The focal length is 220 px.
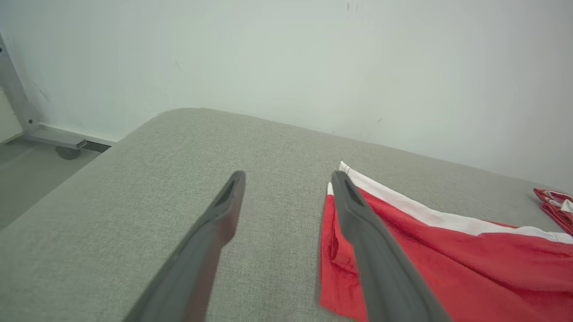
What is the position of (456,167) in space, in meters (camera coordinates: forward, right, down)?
(0.437, 0.354, 0.028)

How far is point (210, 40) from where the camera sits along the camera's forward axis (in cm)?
52.8

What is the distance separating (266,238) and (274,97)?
0.444 m

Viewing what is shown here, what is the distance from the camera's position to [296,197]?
26.1 cm

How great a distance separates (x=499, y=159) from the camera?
630 mm

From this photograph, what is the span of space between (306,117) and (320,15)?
9.72 inches

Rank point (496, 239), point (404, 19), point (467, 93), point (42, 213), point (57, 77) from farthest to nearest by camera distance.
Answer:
point (57, 77) > point (467, 93) > point (404, 19) > point (496, 239) > point (42, 213)

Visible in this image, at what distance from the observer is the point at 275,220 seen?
23.0cm

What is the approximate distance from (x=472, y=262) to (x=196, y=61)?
2.119ft

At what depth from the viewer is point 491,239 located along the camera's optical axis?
0.236 metres

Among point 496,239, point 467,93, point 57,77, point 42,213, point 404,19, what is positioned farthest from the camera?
point 57,77

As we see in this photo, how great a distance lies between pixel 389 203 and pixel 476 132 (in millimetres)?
551

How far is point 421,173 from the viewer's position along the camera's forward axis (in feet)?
1.219

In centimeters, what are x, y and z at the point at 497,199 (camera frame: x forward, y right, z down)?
(35.2, 36.1, 7.7)

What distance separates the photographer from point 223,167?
28.7 centimetres

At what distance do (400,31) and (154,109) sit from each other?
67.7 cm

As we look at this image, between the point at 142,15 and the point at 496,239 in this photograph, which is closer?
the point at 496,239

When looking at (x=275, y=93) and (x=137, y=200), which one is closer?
(x=137, y=200)

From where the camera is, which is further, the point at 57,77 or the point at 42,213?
the point at 57,77

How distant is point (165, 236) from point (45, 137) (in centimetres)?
78.1

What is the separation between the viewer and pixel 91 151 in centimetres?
71.1

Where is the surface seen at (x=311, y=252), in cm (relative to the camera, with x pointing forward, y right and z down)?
(20.7, 2.6, 9.5)

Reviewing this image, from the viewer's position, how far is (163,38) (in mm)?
532
